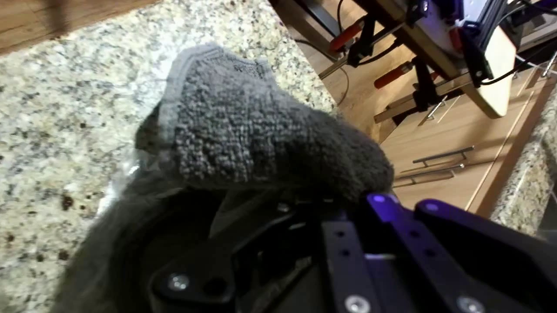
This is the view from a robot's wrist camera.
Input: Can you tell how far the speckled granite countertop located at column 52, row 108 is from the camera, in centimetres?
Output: 28.0 centimeters.
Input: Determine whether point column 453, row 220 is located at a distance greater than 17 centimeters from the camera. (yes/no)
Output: No.
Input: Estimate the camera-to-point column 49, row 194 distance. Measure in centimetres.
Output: 26.4 centimeters.
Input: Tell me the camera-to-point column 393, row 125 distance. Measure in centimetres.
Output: 161.9 centimeters.
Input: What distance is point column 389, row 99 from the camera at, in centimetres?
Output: 167.1 centimeters.
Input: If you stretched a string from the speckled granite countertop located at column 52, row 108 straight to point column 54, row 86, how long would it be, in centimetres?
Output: 2.1 centimeters.
